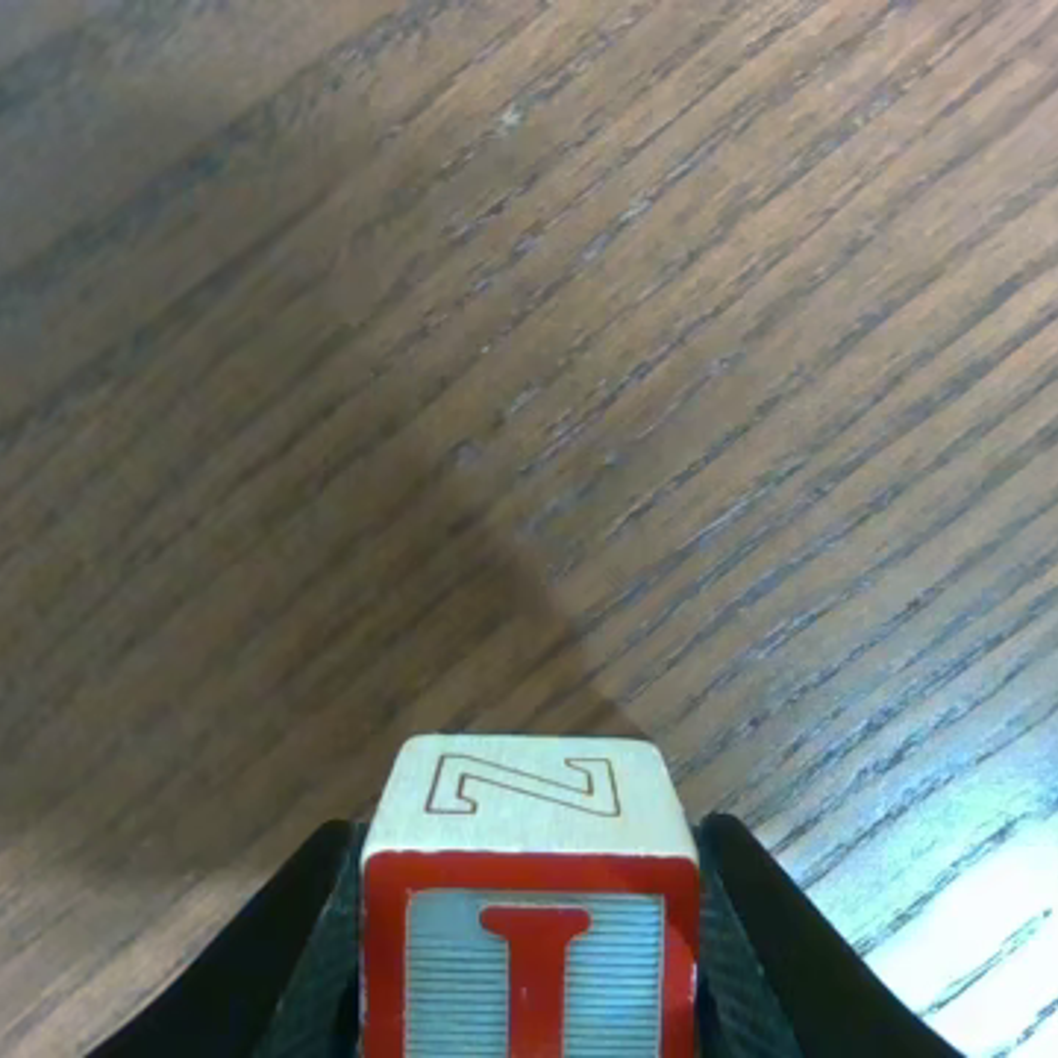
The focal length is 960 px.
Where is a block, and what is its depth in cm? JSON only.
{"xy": [527, 853], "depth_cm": 8.1}
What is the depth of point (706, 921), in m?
0.080
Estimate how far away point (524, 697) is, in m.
0.112
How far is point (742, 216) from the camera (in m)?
0.106
